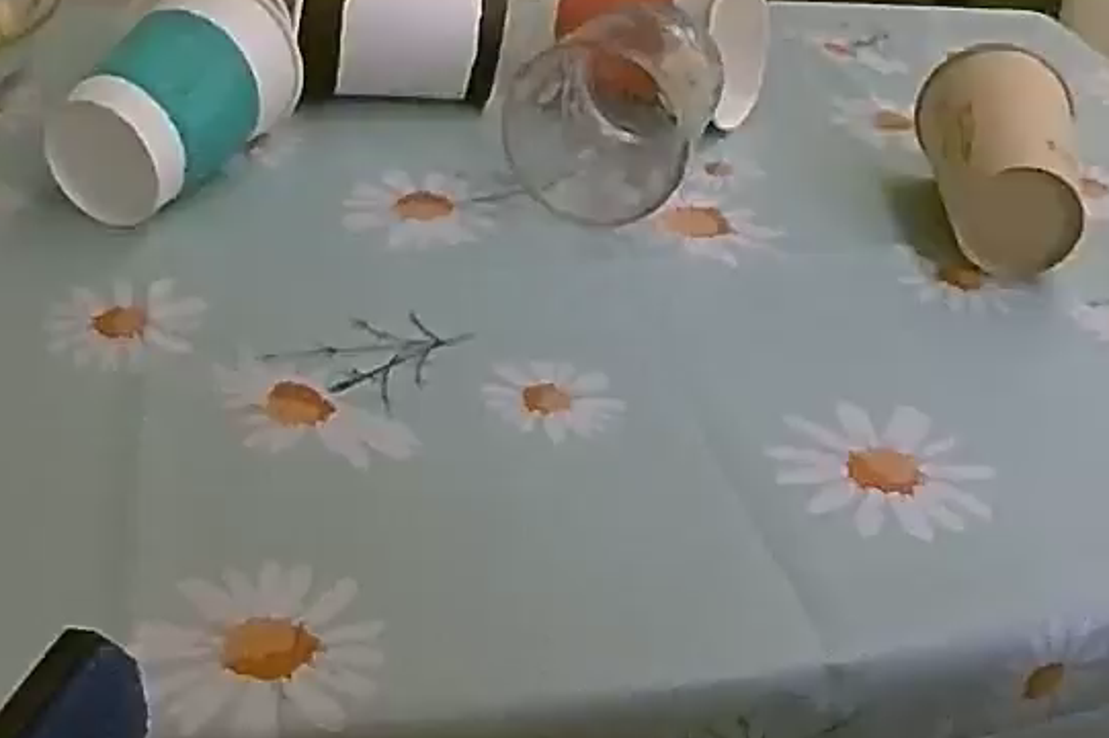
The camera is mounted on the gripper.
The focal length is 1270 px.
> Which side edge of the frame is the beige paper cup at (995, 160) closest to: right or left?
right
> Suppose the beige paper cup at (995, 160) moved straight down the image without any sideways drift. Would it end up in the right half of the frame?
yes
